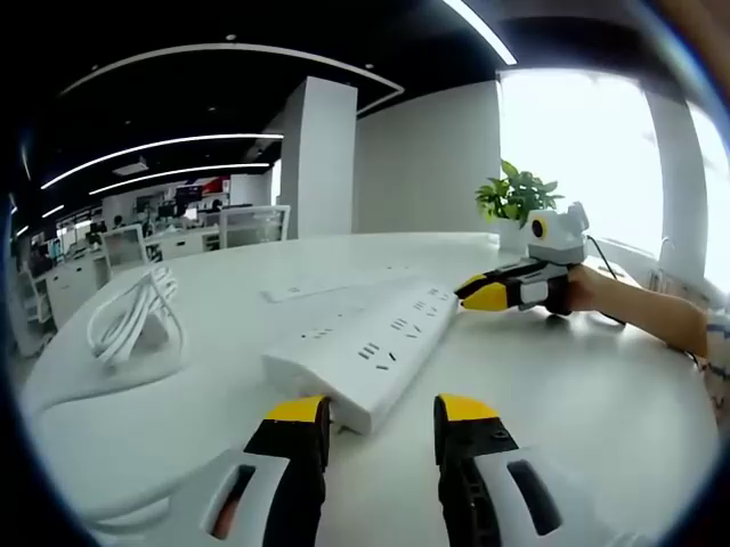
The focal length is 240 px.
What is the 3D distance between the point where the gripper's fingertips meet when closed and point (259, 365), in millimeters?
99

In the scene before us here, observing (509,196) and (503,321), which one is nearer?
(503,321)

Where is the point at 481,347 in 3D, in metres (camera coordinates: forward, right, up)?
(0.201, 0.099, -0.059)

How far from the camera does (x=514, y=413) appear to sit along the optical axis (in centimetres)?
12.1

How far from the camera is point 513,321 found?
24.7cm

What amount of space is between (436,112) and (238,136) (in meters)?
3.639

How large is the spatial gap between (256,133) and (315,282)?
473.7 centimetres

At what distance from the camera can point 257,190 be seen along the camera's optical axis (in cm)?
455.7

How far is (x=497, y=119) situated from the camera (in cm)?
178.0

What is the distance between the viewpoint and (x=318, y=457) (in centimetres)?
6.1

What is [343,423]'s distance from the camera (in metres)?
0.109

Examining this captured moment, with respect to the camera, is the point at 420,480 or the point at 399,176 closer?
the point at 420,480

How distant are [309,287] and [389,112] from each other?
3.479m

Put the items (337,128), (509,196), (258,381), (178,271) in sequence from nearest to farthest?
(258,381) < (178,271) < (509,196) < (337,128)

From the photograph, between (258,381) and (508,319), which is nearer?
(258,381)

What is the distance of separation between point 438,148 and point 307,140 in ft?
4.899

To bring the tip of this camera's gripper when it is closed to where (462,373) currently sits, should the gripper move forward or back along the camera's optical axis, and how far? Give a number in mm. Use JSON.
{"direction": "forward", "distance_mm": 43}

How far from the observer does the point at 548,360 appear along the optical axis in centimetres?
17.0

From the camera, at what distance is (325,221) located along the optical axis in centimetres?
270.6

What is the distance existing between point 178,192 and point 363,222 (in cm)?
375.3

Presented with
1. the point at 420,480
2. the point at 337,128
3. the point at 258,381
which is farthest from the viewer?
the point at 337,128

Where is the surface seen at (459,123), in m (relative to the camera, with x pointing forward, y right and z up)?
(2.123, 0.939, 1.786)

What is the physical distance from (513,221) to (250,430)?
911mm

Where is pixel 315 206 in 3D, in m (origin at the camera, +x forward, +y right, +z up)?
(2.569, -0.674, 0.871)

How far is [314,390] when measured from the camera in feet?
0.356

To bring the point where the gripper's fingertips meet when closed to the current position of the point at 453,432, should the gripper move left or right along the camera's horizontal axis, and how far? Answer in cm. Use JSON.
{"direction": "right", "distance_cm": 3.2}

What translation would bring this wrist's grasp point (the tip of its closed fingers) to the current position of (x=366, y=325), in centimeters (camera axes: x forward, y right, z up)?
(2.4, -0.3, 2.4)
